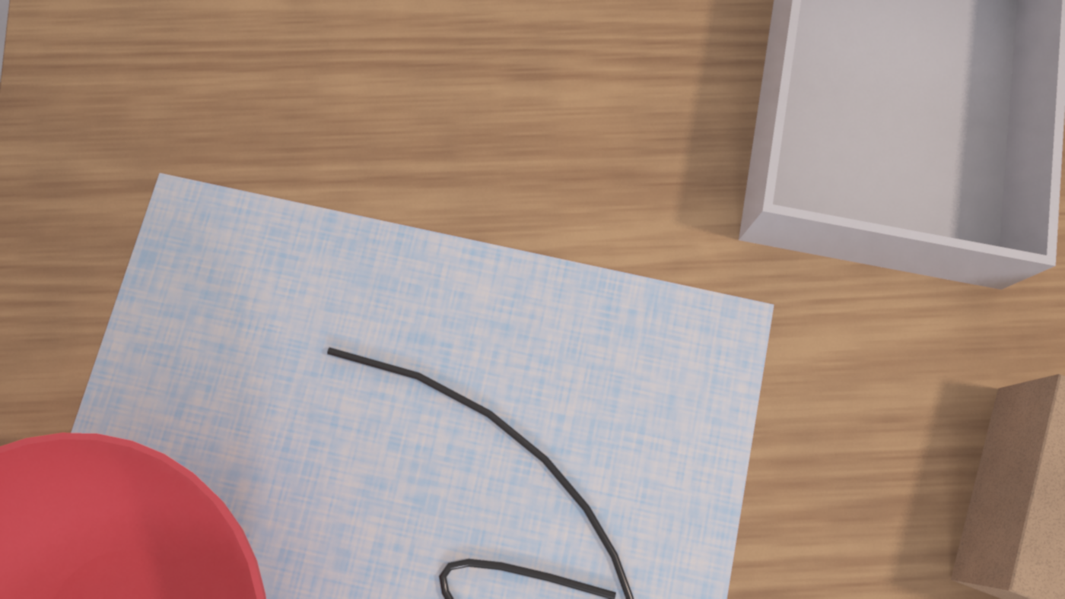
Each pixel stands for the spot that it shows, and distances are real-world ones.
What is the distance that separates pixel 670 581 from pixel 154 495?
0.879 ft

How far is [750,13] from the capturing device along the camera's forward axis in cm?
52.4

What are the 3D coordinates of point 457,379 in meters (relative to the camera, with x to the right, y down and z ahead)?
(-0.041, 0.044, 0.470)

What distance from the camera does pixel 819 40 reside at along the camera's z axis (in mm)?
517

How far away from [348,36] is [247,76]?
64mm

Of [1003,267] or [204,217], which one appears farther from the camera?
[204,217]

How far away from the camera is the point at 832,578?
449 mm

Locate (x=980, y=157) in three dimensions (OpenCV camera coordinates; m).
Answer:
(0.262, -0.083, 0.500)

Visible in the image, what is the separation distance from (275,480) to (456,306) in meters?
0.134

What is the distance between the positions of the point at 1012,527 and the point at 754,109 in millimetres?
262

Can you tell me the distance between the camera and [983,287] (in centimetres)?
48.6

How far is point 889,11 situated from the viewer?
522mm

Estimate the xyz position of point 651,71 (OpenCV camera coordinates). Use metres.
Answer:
(0.071, -0.137, 0.515)

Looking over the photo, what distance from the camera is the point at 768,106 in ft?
1.570

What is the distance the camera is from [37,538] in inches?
17.13

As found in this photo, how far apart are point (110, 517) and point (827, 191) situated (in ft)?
1.405

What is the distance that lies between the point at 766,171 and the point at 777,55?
77 millimetres

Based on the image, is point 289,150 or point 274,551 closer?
point 274,551

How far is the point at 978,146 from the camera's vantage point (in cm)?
50.2

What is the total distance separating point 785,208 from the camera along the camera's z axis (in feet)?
1.450
